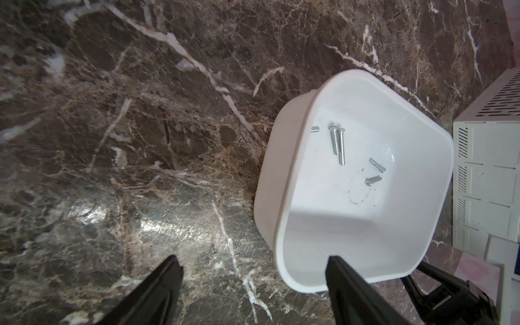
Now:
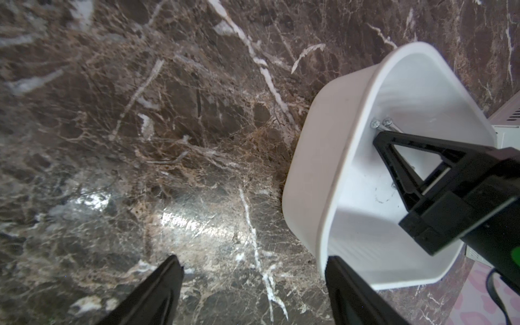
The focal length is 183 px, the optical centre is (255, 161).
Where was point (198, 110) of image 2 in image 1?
[167, 138]
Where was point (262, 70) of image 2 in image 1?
[225, 96]
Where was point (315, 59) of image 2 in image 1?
[275, 81]
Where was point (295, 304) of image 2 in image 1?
[278, 305]
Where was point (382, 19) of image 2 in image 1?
[338, 38]
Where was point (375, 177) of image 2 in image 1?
[347, 181]
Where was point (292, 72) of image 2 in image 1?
[254, 95]
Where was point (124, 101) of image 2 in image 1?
[98, 138]
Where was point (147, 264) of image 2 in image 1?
[129, 278]
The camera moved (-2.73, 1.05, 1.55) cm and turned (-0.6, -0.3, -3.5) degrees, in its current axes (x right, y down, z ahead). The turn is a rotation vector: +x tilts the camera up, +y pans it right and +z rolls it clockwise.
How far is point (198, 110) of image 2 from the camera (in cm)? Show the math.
Match in image 1: (167, 138)
Lens distortion: small
With the camera's turn undone = (167, 138) rotated by (0.6, 0.3, 3.5) degrees = (170, 131)
Parallax in x = 170 - 198 = -28 px
Pixels from centre = 170 - 255 = -85 px
Depth = (focal length * move right - pixels from centre * move ahead) / parallax = (183 * (-2.73) - (-85) * 1.55) / (-28) = (-499.59 - (-131.75)) / (-28) = -367.84 / (-28) = 13.1 cm
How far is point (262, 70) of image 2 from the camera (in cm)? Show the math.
Match in image 1: (225, 96)
Lens distortion: small
With the camera's turn undone = (225, 96) rotated by (0.6, 0.3, 3.5) degrees = (230, 92)
Parallax in x = 230 - 262 = -32 px
Pixels from centre = 230 - 255 = -25 px
Depth = (focal length * move right - pixels from centre * move ahead) / parallax = (183 * (-2.73) - (-25) * 1.55) / (-32) = (-499.59 - (-38.75)) / (-32) = -460.84 / (-32) = 14.4 cm
